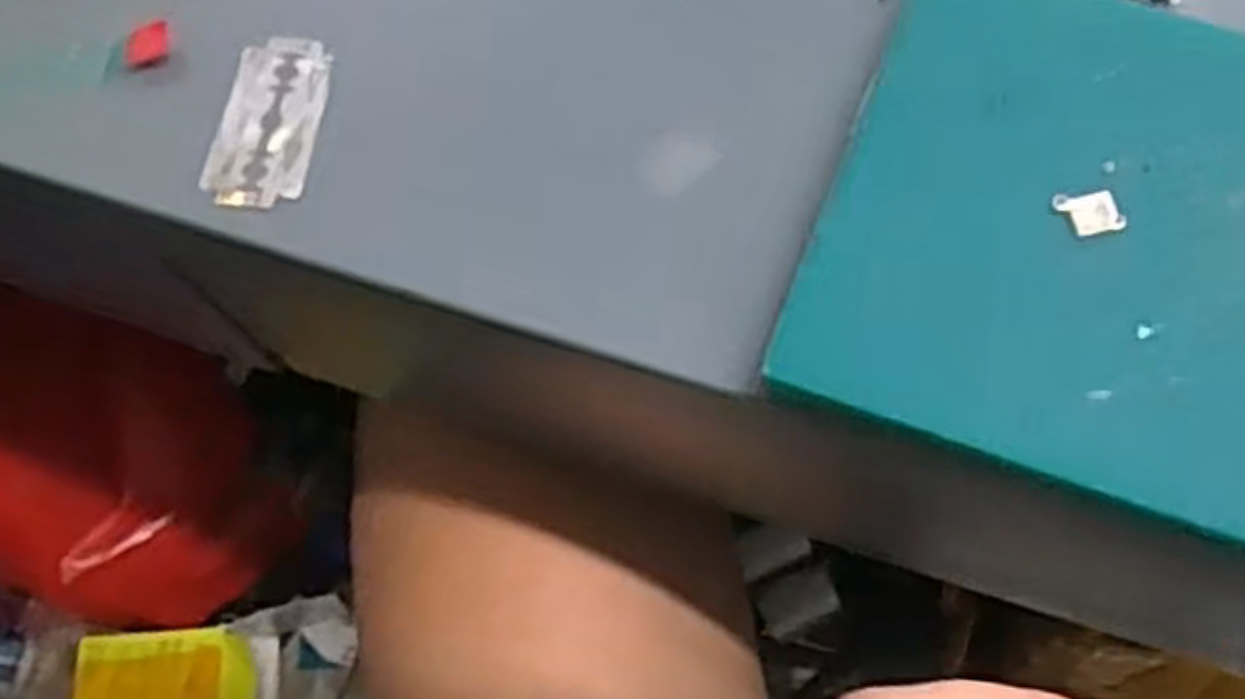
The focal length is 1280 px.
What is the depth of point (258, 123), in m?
0.28
